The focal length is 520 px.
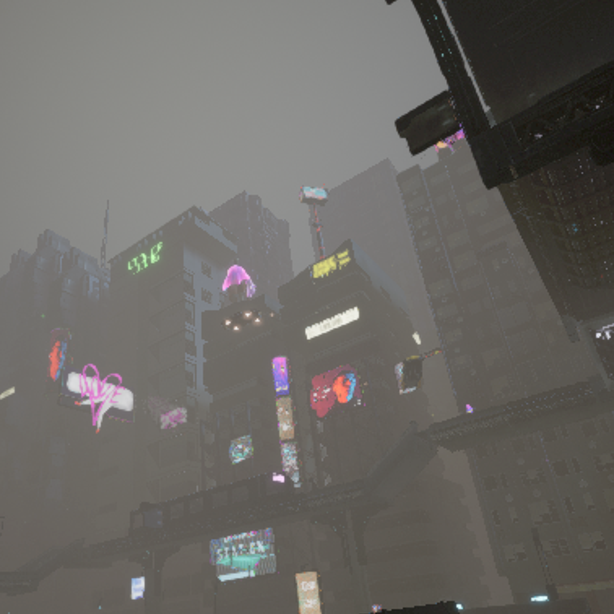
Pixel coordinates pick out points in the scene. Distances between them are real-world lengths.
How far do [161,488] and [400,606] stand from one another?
42.9 meters

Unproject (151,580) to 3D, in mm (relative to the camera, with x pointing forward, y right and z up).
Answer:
(55085, -17469, -30898)

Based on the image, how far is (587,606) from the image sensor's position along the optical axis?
3260 cm

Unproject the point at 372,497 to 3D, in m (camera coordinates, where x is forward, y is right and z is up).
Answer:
(43.25, 5.53, -16.41)

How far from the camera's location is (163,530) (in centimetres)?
5318

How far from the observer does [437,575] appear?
4896cm

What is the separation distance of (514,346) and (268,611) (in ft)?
125

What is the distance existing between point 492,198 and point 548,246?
37.1 meters

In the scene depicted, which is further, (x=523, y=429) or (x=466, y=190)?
(x=466, y=190)

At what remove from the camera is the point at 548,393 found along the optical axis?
1518 inches

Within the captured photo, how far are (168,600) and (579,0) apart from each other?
7541 centimetres

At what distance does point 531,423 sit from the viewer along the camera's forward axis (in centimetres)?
3998

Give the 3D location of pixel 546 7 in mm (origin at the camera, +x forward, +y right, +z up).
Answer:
(17180, 7280, 9049)

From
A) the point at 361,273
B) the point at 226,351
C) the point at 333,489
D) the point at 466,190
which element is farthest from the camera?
the point at 226,351

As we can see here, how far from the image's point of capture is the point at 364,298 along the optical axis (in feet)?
210

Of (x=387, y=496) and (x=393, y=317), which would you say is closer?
(x=387, y=496)

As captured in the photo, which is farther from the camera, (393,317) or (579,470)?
(393,317)

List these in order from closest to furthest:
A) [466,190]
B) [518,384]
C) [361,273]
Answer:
1. [518,384]
2. [466,190]
3. [361,273]

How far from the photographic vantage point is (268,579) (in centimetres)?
5702

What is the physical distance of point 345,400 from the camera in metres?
57.3

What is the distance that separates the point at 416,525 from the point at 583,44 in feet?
143

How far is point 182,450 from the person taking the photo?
77.2 m

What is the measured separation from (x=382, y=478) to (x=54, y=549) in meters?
43.0
